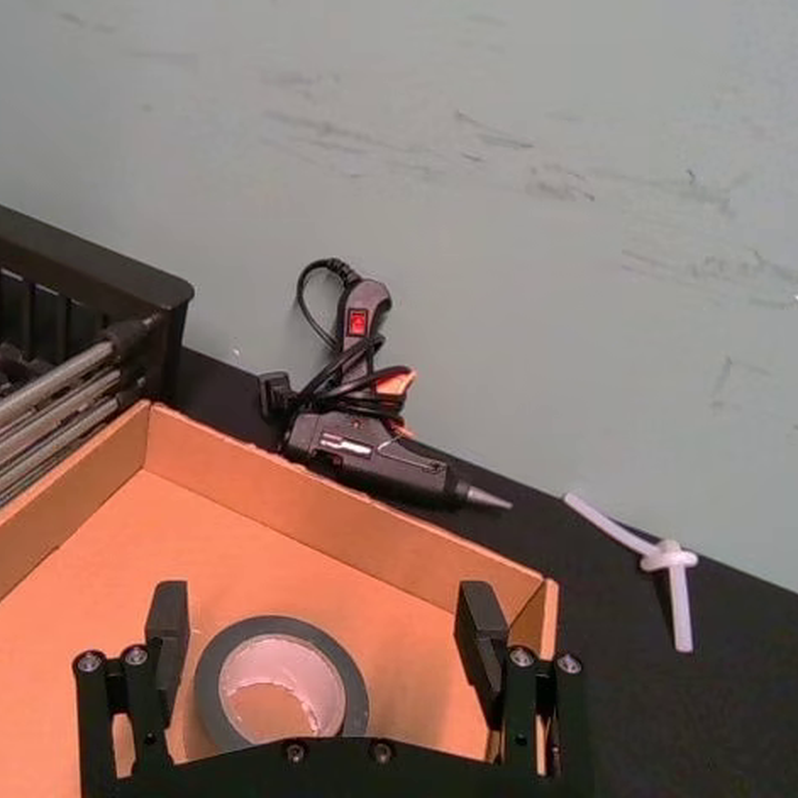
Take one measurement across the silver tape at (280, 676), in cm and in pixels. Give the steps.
Actual size ≈ 5.5 cm
Edges: (196, 689), (357, 670)
Size in the image = sqrt((357 - 196)^2 + (689 - 670)^2) = 162 px
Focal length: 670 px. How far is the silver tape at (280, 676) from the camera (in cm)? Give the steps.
Depth = focal length * actual size / size in the image = 670 * 5.5 / 162 = 22.7 cm
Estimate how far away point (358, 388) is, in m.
0.347
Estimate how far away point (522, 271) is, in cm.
33.9
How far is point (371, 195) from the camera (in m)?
0.352
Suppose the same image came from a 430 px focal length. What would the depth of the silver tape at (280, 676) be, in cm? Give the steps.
Depth = focal length * actual size / size in the image = 430 * 5.5 / 162 = 14.6 cm
